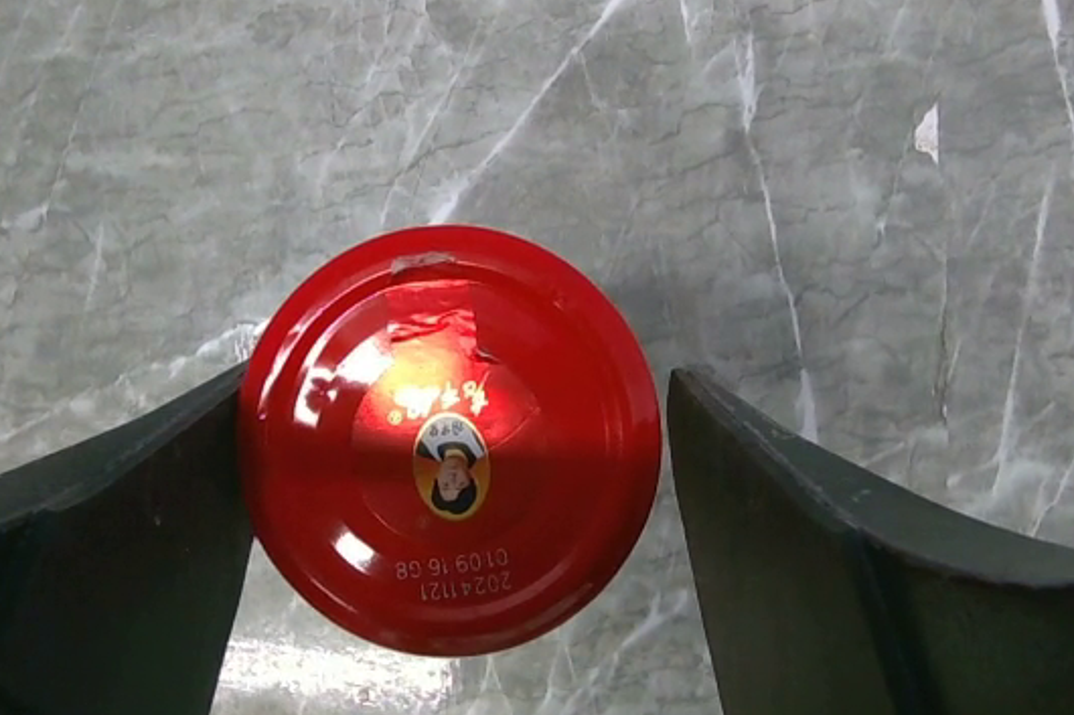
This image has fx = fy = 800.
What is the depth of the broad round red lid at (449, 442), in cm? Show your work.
True size ≈ 6.4 cm
Endpoints: (449, 227), (449, 655)
Size in the image = 655 - 227 = 428 px
Distance = focal length · true size / size in the image = 800 · 6.4 / 428 = 12.0 cm
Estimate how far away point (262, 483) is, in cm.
11.9
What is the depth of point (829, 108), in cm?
25.4
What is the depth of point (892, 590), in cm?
6.5
